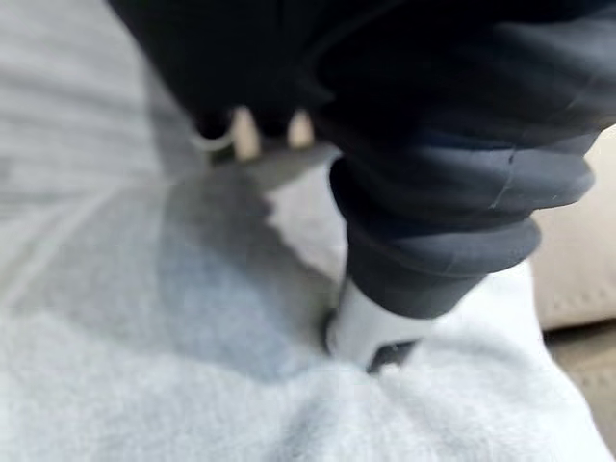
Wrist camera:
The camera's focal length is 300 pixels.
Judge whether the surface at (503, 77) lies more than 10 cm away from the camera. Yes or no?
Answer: No
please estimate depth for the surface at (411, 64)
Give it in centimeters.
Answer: It's about 6.6 cm away.
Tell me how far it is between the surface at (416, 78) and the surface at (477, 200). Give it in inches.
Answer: The distance is about 1.2 in.
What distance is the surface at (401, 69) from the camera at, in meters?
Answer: Looks like 0.067 m.
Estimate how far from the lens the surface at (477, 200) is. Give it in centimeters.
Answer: Roughly 7.0 cm.
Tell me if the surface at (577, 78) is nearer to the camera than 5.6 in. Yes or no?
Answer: Yes
